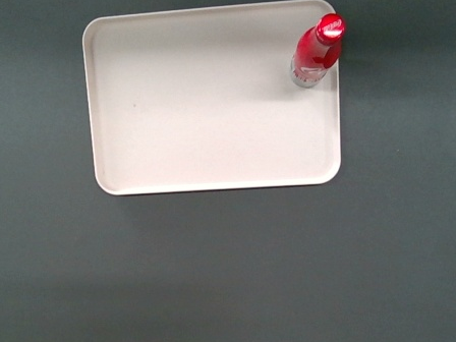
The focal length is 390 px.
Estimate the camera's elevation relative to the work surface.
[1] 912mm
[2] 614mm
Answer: [2] 614mm
